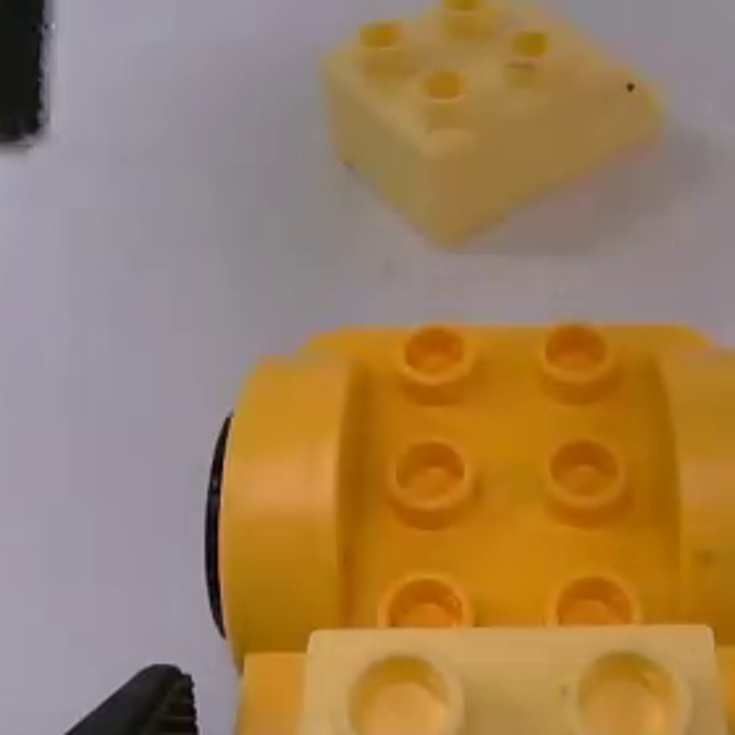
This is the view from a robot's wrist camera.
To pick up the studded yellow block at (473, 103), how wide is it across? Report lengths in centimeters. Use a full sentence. The studded yellow block at (473, 103) measures 4.3 cm across.
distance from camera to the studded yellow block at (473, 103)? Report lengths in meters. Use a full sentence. The studded yellow block at (473, 103) appears at a camera distance of 0.155 m.
